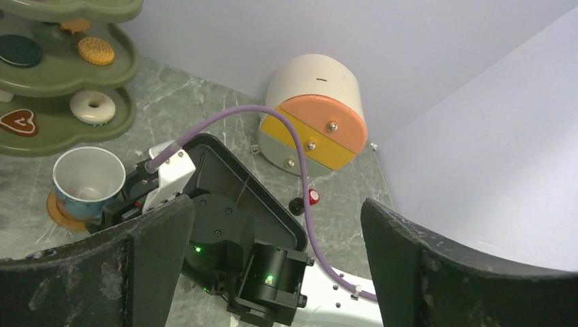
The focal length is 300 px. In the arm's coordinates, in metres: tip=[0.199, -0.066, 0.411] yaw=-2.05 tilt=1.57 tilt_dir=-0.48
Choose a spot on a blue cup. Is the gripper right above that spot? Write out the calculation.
Blue cup: at (89, 173)
Where the gripper would land: (117, 324)
Gap right in the image ≈ -0.112 m
Gap up in the image ≈ 0.185 m
Image right, in the arm's axes = (cos(yaw), sin(yaw)) = (cos(-2.05), sin(-2.05)) = (-0.461, -0.887)
Image up, in the arm's axes = (-sin(yaw), cos(yaw)) = (0.887, -0.461)
Move = gap right × image right + gap up × image up = -0.112 × (-0.461, -0.887) + 0.185 × (0.887, -0.461) = (0.216, 0.014) m
Goal = tip + move = (0.199, -0.066) + (0.216, 0.014) = (0.415, -0.052) m
Length of the move = √(0.216² + 0.014²) = 0.216 m
Lined up (within 0.02 m)? 0.216 ≥ 0.02, so no
